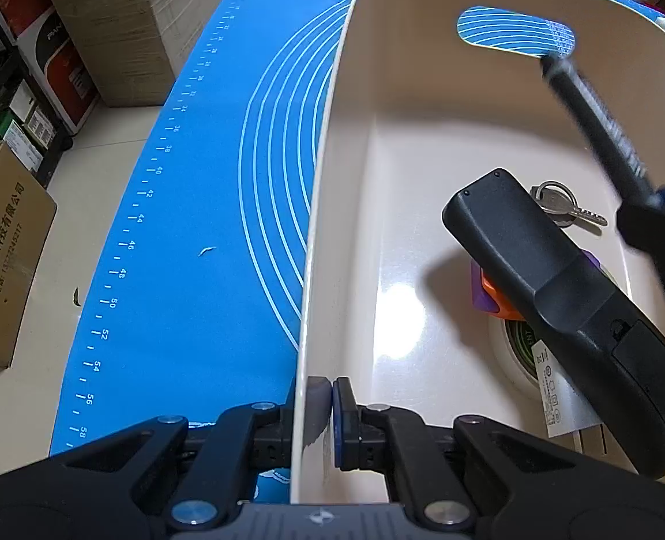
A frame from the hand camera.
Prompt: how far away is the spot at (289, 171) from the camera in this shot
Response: Around 27.2 centimetres

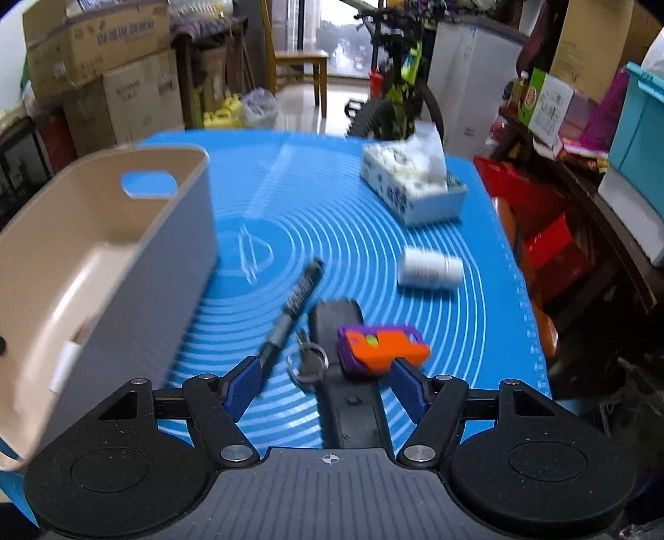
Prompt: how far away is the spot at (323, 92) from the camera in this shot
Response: Around 168.0 centimetres

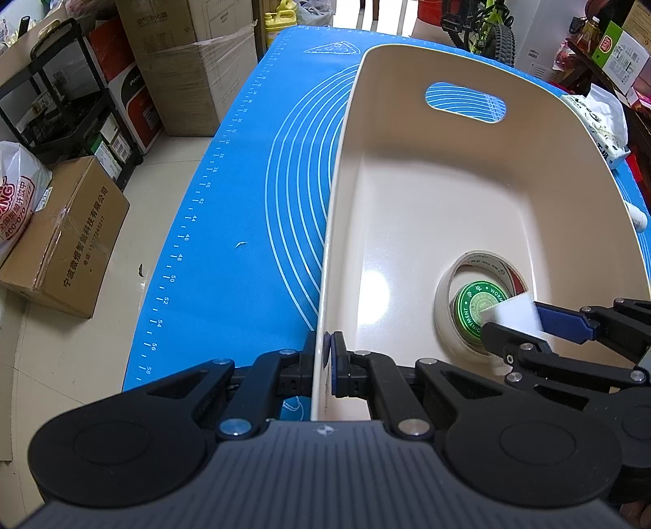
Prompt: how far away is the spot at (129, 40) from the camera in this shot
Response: Around 56.3 centimetres

